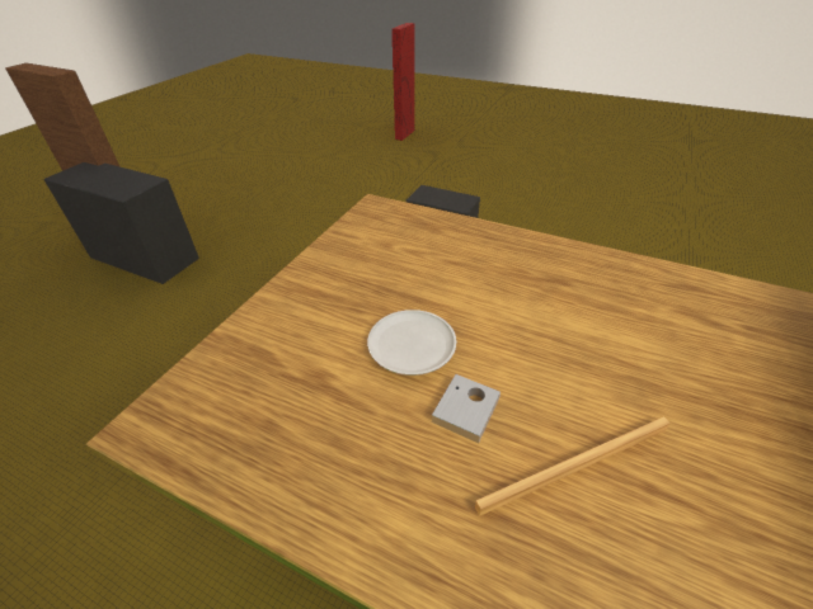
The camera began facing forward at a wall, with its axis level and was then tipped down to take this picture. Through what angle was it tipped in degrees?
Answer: 42°
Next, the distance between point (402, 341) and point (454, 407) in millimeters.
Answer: 152 millimeters
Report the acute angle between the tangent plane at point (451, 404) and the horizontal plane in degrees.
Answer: 0°
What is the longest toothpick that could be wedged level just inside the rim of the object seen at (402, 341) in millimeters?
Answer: 130 millimeters
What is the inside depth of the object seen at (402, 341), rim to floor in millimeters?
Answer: 10 millimeters
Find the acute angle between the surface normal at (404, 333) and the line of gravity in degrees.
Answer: 0°
